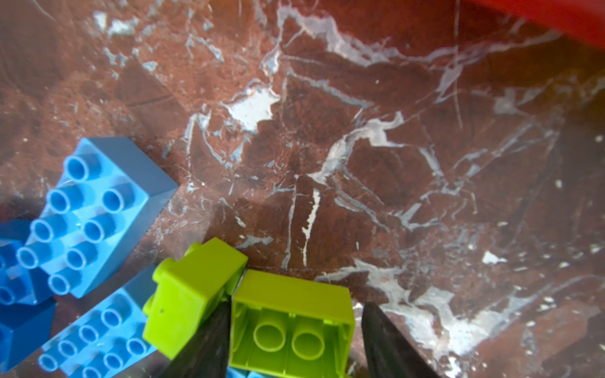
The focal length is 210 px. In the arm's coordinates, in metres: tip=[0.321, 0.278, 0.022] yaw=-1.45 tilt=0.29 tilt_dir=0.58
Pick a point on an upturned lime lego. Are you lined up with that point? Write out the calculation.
Upturned lime lego: pixel (291, 294)
Spot straight below the gripper: (292, 312)
Error right in the picture ≈ 0.000 m
Error up in the picture ≈ 0.012 m
Picture right, in the arm's axes = (cos(yaw), sin(yaw)) = (cos(-1.45), sin(-1.45)) = (0.121, -0.993)
Picture up, in the arm's axes = (-sin(yaw), cos(yaw)) = (0.993, 0.121)
Move = error right × picture right + error up × picture up = 0.000 × (0.121, -0.993) + 0.012 × (0.993, 0.121) = (0.012, 0.001) m
Goal = tip + move = (0.321, 0.278) + (0.012, 0.001) = (0.333, 0.279) m
Distance to move = √(0.012² + 0.001²) = 0.012 m
Lined up (within 0.02 m)? 0.012 < 0.02, so yes
